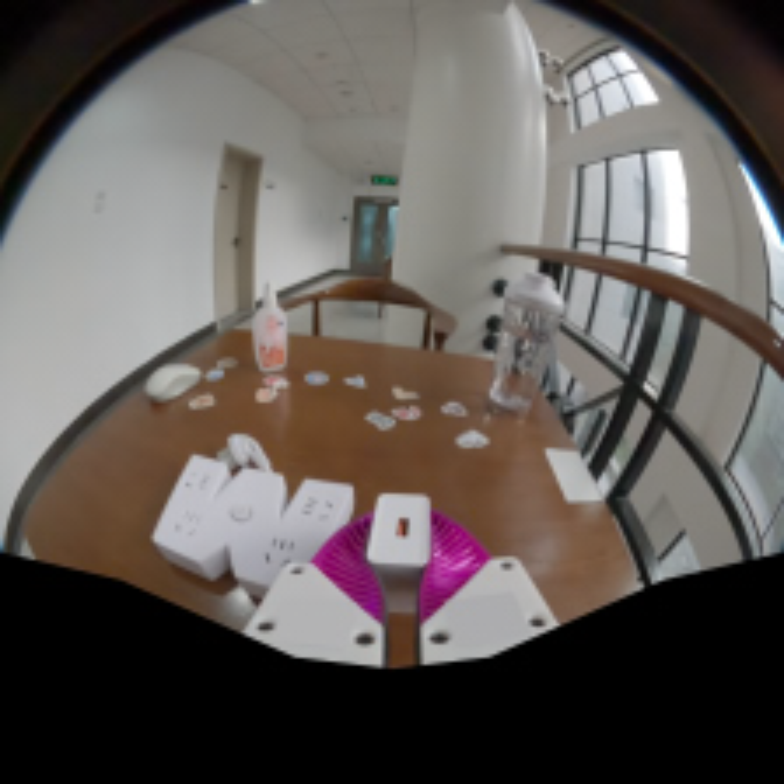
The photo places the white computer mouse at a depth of 36.6 cm.
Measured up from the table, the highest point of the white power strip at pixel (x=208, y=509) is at 3.7 cm.
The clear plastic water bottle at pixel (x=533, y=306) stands 19.3 cm high.
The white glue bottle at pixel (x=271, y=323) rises 12.1 cm from the table.
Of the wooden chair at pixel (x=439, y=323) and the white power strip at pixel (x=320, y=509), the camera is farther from the wooden chair.
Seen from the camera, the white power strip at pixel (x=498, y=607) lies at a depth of 6.8 cm.
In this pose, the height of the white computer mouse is 3.8 cm.
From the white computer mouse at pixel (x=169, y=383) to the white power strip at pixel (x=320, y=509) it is 33.0 cm.
